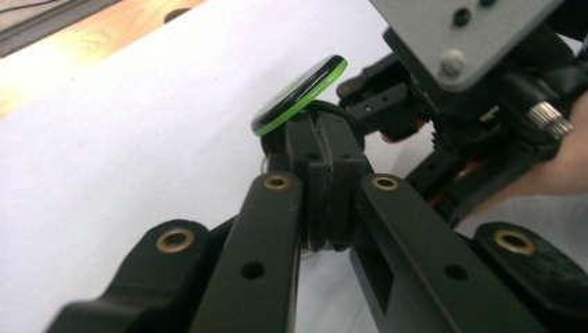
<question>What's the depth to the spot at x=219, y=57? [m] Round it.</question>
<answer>0.29 m.</answer>
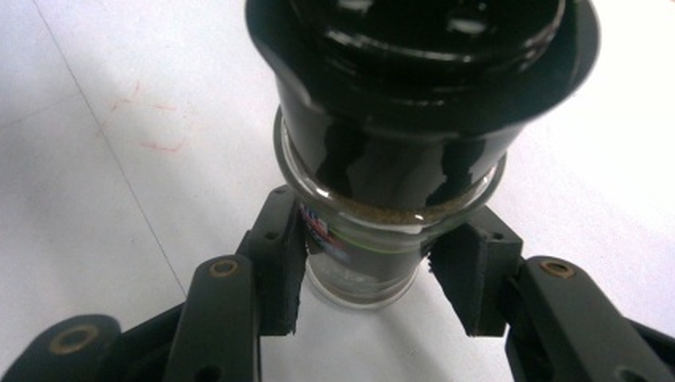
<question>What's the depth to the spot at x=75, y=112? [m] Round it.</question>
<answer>0.16 m.</answer>
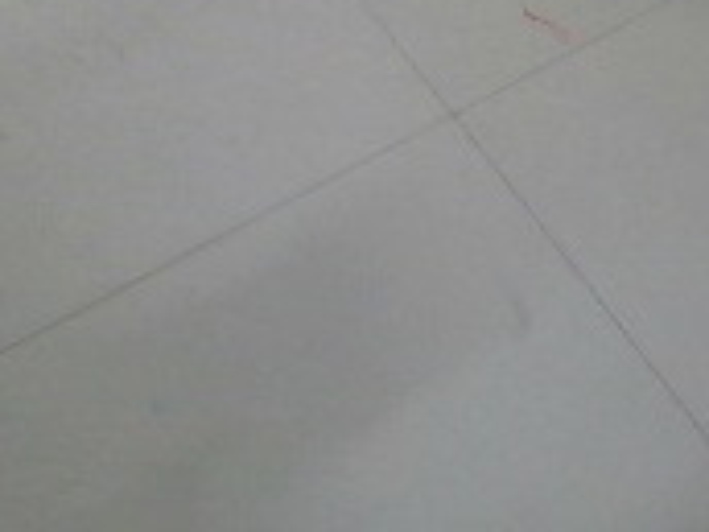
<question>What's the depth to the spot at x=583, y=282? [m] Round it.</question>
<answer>0.20 m.</answer>
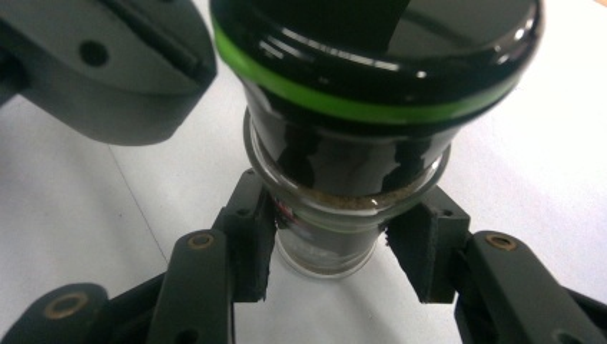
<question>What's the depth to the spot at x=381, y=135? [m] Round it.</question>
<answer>0.04 m.</answer>
